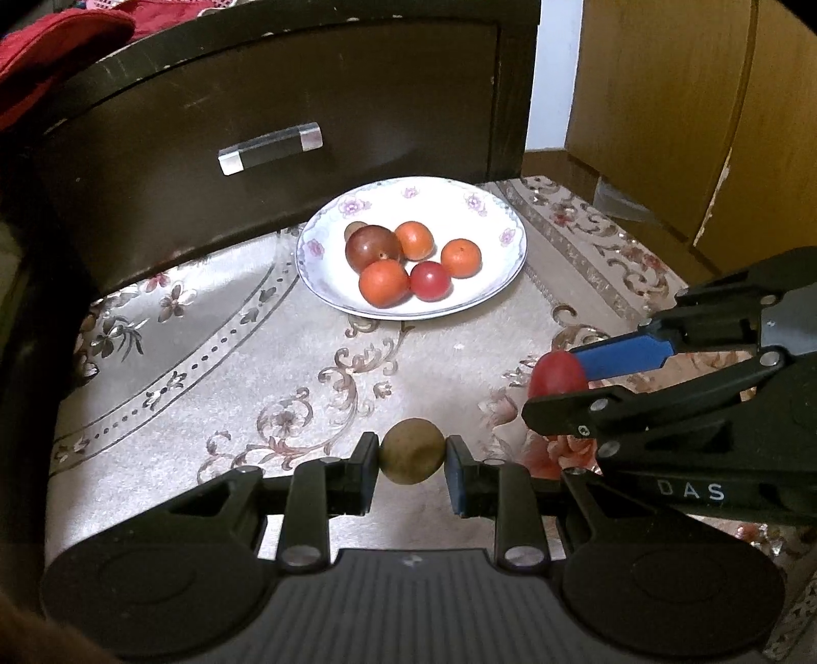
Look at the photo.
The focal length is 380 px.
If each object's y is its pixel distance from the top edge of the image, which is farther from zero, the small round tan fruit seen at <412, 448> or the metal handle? the small round tan fruit
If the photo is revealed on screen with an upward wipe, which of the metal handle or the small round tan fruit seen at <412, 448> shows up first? the small round tan fruit
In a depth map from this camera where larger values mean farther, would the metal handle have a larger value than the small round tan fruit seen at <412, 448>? yes
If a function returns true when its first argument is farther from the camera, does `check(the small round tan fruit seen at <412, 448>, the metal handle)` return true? no
